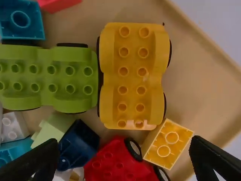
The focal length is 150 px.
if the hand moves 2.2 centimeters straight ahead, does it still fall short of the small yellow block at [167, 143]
Yes
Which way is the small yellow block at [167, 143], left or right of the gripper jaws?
Right
